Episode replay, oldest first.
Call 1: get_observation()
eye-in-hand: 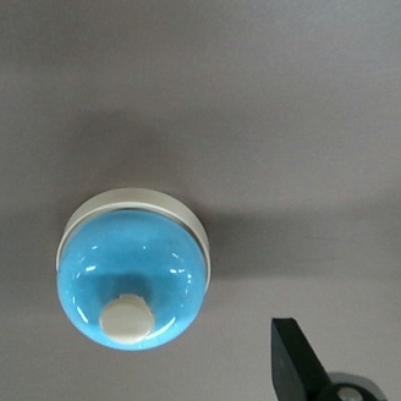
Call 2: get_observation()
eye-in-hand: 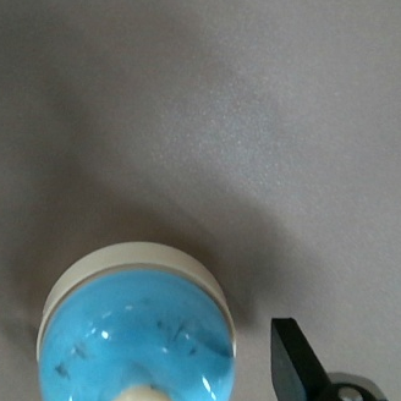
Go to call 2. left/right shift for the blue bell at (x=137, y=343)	0.4 centimetres to the right
